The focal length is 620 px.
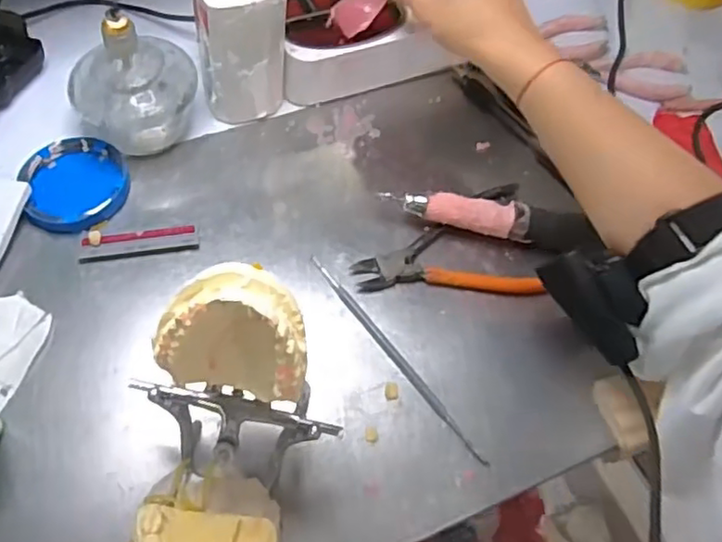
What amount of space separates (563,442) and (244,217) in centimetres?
26.0

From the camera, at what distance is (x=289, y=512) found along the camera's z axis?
370mm

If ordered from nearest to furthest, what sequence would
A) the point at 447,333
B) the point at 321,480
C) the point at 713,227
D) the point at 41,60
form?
1. the point at 713,227
2. the point at 321,480
3. the point at 447,333
4. the point at 41,60

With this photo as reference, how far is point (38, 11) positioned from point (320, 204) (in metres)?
0.331

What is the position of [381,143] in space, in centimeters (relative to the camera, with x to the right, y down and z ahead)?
(1.6, -10.5, 50.0)

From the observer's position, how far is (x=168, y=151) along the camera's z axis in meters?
0.480

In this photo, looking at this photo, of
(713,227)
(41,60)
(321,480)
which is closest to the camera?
(713,227)

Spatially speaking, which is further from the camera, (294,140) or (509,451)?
(294,140)

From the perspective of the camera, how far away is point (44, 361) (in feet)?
1.268

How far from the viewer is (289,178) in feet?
1.561

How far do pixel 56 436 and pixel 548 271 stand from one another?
1.027 feet

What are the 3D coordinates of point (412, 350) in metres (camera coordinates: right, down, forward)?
(0.033, 0.051, 0.421)

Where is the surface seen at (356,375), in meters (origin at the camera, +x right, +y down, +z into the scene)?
(-0.004, 0.067, 0.414)

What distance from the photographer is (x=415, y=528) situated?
373 mm

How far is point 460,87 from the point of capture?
0.543 m

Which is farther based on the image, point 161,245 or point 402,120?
point 402,120

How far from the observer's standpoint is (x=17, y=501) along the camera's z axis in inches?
13.91

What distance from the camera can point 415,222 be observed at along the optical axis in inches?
18.33

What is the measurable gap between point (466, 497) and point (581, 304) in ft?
0.431

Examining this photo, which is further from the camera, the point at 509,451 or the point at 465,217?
the point at 465,217

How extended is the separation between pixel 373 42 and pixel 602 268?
250 mm

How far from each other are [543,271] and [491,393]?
87mm

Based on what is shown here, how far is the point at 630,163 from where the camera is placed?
362 mm
